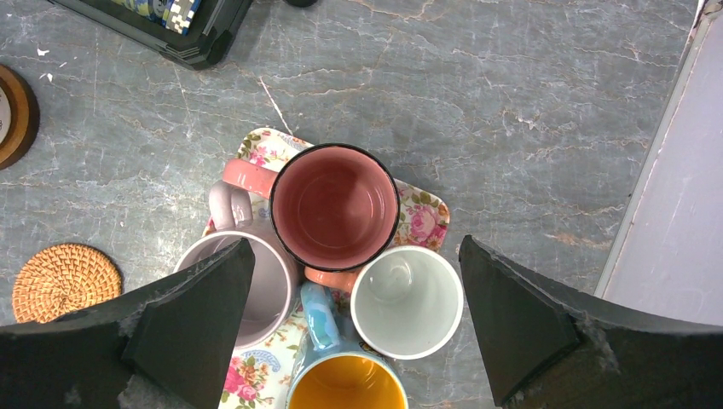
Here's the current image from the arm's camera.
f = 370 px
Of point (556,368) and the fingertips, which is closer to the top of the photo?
The fingertips
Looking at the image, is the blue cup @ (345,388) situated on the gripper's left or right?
Left
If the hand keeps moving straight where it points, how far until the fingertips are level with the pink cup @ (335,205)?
~9.1 centimeters
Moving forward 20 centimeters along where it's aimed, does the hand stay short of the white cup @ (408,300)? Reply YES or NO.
NO
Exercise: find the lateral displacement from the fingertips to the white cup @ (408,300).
4.8 centimeters right
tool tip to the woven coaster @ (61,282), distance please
~34.9 centimeters
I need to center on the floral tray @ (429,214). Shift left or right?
Right
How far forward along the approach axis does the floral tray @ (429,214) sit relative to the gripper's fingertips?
~14.5 centimeters
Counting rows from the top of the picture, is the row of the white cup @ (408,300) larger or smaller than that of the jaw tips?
Larger
